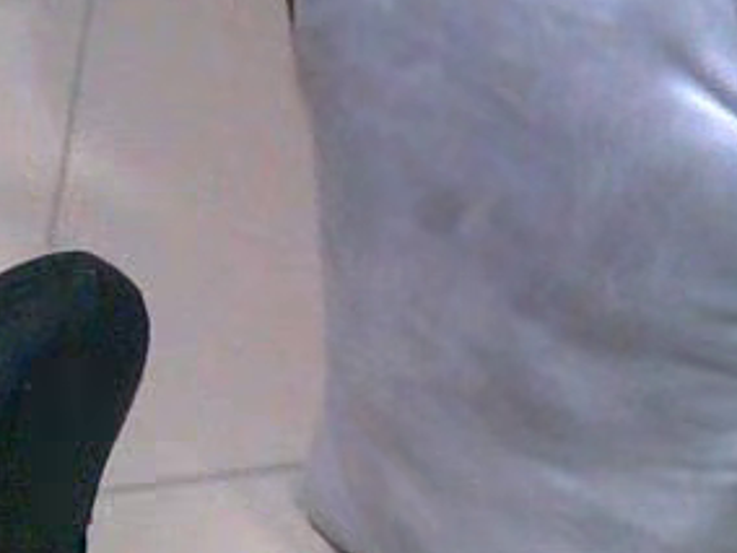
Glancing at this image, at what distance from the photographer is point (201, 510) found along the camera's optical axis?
2.132 feet

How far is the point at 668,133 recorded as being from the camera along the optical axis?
328mm

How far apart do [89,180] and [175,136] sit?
0.250 feet

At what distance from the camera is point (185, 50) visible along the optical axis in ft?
3.021

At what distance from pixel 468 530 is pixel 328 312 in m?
0.119

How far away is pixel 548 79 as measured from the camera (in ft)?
1.130

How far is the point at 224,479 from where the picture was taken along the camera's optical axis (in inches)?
26.02

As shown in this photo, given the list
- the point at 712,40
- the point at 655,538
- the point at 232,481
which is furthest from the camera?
the point at 232,481

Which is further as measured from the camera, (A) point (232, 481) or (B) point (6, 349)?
(A) point (232, 481)

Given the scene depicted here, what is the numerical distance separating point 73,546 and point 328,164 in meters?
0.345

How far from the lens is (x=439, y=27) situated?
36.2cm

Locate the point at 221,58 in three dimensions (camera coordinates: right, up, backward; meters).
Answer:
(-0.125, 0.187, -0.908)

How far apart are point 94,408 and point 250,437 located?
598mm

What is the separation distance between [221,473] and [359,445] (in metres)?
0.173

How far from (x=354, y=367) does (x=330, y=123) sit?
0.126 meters

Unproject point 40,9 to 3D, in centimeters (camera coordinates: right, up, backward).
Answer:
(-30.6, 25.0, -98.3)

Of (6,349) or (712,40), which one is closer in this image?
(6,349)

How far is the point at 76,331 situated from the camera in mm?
82

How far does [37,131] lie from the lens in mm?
876

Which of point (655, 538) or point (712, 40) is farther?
point (655, 538)

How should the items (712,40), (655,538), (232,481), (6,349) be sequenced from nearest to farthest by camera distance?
(6,349), (712,40), (655,538), (232,481)

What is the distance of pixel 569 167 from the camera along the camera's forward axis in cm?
35.2

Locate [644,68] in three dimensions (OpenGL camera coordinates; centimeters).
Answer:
(8.6, 6.4, -32.6)
